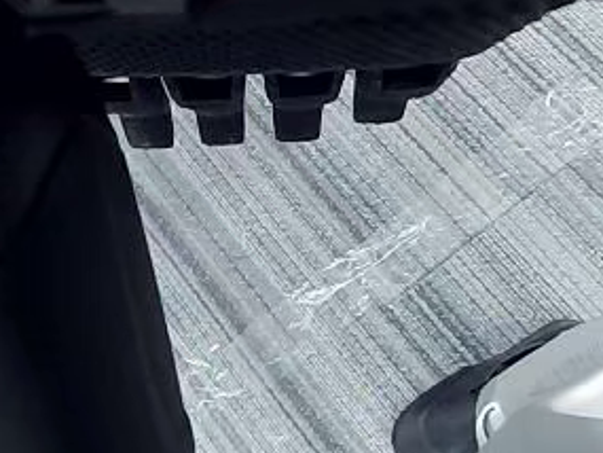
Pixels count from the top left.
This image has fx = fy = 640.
How far is the spot at pixel (125,53) from where the picture was taken in mm? 67
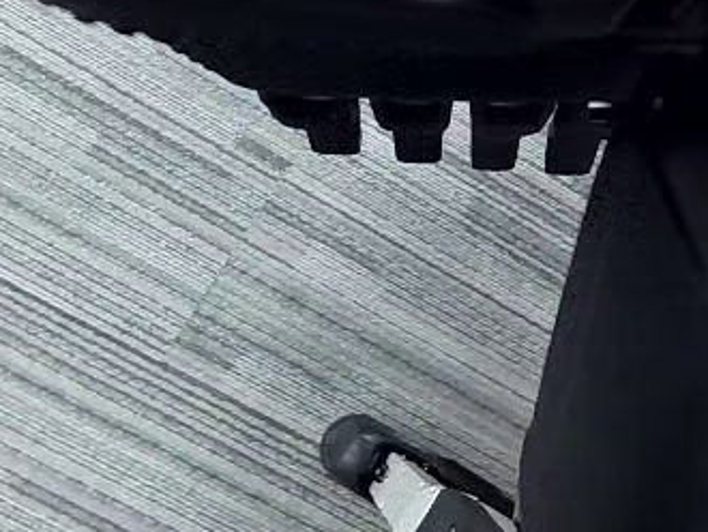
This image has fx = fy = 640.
How far is the spot at pixel (112,498) from where the picture was taken in mm? 560
